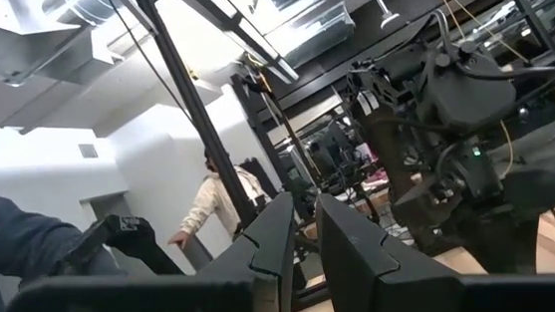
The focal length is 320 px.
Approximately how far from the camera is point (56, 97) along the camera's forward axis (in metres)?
3.445

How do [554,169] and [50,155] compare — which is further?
[50,155]

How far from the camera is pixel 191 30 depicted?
3.516 meters

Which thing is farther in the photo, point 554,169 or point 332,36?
point 332,36

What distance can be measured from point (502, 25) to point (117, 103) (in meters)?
5.172

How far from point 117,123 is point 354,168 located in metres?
3.798

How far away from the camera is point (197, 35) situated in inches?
143.34

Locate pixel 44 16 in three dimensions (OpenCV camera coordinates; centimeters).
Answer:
(-159.0, -95.1, 219.6)

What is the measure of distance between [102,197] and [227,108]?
2.054 m

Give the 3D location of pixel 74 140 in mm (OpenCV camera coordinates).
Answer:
(-2671, -210, 4268)

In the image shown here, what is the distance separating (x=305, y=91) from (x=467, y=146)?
5104 mm

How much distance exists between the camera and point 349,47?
16.578 ft

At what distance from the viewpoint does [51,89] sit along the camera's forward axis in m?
3.280

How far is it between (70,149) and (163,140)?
1144 millimetres

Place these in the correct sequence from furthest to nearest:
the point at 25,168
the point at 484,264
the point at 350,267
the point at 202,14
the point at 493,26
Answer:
the point at 493,26 > the point at 25,168 > the point at 202,14 > the point at 484,264 > the point at 350,267

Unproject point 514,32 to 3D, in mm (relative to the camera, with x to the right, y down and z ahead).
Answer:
(3093, -1611, 4127)

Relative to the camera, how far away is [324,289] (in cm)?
81.6

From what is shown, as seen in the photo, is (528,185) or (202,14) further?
(202,14)

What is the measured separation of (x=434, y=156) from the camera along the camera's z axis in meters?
0.327

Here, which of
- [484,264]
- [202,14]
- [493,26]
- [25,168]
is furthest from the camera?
[493,26]

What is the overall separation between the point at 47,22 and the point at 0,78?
0.564 meters

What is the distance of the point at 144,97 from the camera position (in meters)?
4.451

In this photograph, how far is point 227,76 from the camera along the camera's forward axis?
4.737 meters
